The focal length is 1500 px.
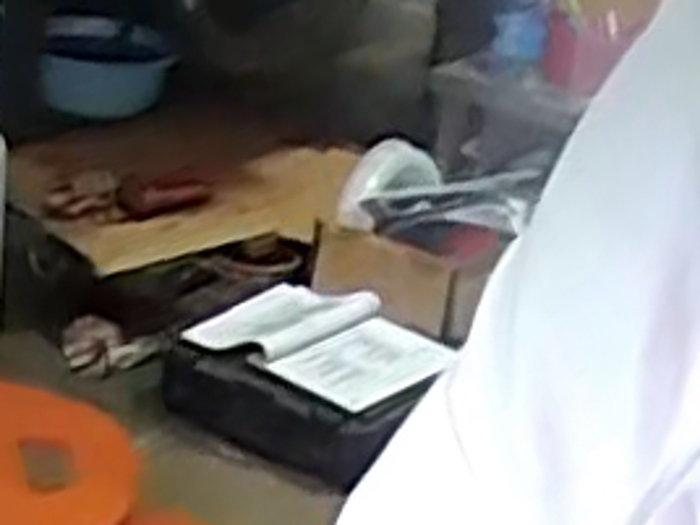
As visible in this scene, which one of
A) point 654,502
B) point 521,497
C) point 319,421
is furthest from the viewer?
point 319,421

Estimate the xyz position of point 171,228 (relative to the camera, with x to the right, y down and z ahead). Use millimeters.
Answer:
(-311, -59, 2594)

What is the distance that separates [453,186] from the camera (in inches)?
101.59

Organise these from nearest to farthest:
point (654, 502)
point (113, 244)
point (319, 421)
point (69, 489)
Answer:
1. point (654, 502)
2. point (69, 489)
3. point (319, 421)
4. point (113, 244)

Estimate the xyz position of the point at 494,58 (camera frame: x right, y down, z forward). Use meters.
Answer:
(0.271, -0.381, 2.817)

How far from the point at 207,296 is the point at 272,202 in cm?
31.8

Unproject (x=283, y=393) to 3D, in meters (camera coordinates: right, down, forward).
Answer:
(-0.099, 0.194, 2.223)

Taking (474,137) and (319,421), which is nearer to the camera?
(319,421)

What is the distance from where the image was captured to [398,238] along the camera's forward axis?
2.392 meters

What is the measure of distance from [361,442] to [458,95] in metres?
0.879

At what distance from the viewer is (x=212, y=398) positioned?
7.370 feet

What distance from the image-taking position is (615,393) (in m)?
0.254

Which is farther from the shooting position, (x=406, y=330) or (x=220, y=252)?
(x=220, y=252)

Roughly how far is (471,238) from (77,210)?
686 millimetres

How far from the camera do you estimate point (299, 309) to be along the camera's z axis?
2411mm

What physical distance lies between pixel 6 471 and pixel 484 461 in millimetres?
943

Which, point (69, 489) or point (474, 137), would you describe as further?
point (474, 137)

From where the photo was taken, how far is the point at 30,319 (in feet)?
8.011

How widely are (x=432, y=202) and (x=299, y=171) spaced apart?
0.411 metres

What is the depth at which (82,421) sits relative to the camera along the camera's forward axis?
123.3 cm

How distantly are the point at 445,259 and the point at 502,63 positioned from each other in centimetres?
53.5

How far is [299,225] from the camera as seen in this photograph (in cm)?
282.7

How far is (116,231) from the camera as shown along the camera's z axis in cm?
250.5
